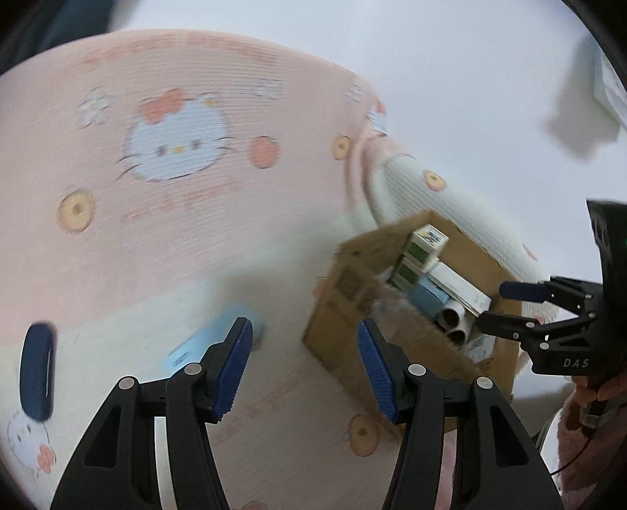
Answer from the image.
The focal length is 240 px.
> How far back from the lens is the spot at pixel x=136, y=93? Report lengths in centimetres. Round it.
21 cm.
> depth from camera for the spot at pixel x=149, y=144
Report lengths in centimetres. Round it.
27 cm.
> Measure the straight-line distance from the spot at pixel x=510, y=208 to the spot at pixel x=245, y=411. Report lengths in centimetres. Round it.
66 cm.
